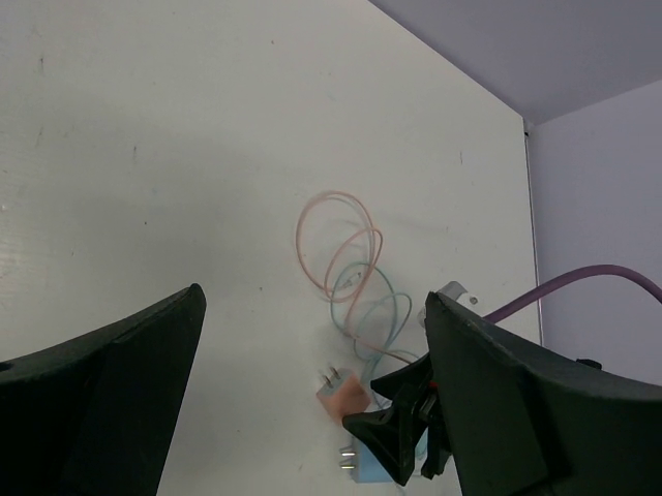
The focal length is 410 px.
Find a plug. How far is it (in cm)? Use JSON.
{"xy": [343, 397], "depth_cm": 42.6}
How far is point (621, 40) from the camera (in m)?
0.644
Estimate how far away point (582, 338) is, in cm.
77.6
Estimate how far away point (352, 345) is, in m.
0.458
